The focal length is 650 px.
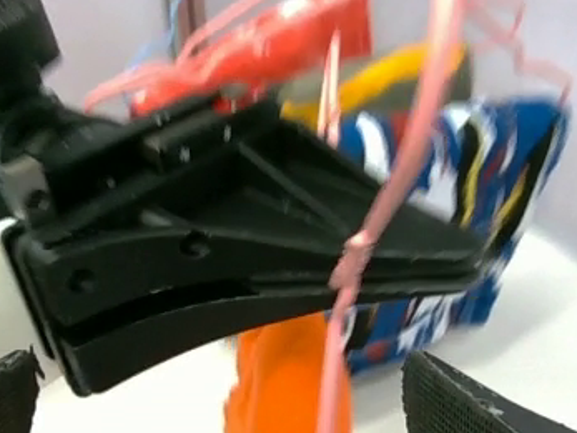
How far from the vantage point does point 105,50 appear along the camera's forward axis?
2.785 ft

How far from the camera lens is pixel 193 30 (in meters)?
0.773

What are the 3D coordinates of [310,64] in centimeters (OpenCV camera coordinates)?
(2.0, -14.8, 66.0)

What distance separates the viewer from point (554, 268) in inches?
31.80

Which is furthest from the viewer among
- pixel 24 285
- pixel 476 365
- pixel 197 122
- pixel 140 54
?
pixel 140 54

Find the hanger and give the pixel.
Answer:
(326, 418)

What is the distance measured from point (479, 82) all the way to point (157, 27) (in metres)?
0.428

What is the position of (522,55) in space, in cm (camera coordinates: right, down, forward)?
(27.4, -18.7, 81.0)

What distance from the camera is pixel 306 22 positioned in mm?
648

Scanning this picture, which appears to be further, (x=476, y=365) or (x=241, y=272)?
(x=476, y=365)

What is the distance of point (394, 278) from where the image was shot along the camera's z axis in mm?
190

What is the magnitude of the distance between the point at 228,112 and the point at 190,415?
486 millimetres

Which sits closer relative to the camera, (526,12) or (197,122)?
(197,122)

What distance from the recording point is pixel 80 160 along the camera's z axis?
0.618ft

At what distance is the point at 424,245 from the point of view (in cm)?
18.9

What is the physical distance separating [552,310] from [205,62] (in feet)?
1.547

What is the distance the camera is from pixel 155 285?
183mm

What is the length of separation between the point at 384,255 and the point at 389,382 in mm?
517
